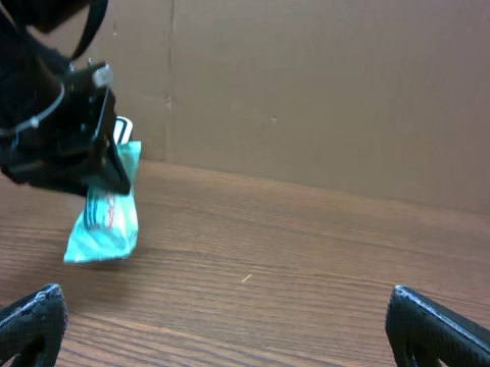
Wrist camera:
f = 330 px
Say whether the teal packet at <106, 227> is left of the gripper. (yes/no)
yes
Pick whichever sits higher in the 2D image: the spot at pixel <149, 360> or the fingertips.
the fingertips
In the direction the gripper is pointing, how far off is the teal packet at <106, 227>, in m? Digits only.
0.194
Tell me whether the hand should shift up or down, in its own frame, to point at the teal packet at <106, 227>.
down
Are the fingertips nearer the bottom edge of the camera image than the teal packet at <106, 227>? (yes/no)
yes
